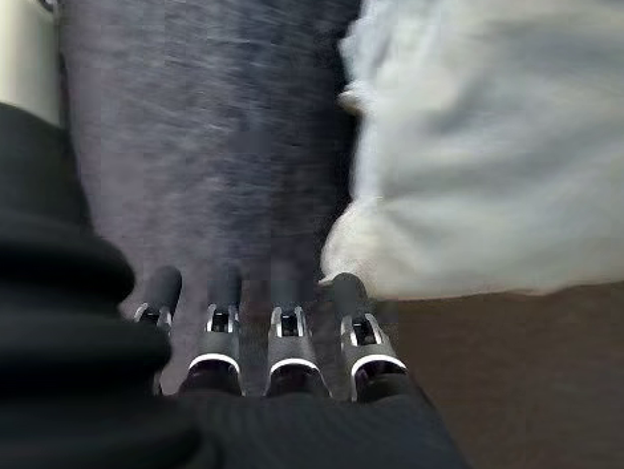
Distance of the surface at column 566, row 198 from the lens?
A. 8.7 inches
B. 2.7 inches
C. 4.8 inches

C. 4.8 inches

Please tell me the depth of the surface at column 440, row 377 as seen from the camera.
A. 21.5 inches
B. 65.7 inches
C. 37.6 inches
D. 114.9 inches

A. 21.5 inches

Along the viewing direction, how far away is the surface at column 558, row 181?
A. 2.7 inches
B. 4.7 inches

B. 4.7 inches

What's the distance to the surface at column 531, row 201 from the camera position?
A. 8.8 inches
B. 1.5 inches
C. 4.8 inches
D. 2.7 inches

C. 4.8 inches

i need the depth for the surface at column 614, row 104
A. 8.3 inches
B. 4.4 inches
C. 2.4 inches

B. 4.4 inches

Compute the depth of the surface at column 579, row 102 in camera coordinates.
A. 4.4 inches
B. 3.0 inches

A. 4.4 inches

